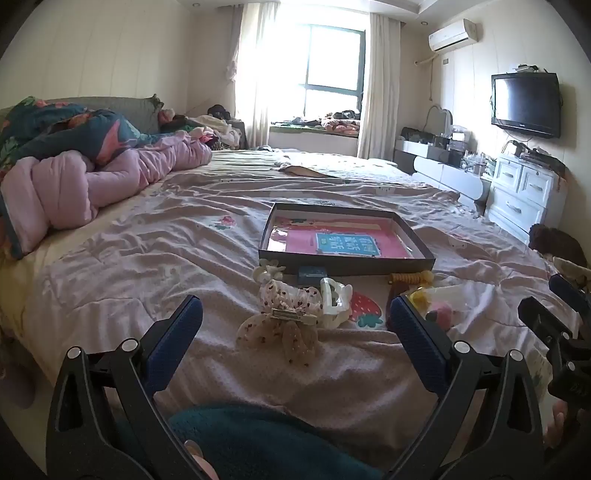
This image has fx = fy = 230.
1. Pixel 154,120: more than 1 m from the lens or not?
Yes
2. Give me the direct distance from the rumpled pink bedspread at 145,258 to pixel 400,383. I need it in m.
0.407
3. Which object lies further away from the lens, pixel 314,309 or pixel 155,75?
pixel 155,75
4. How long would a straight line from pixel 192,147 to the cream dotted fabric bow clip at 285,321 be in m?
1.248
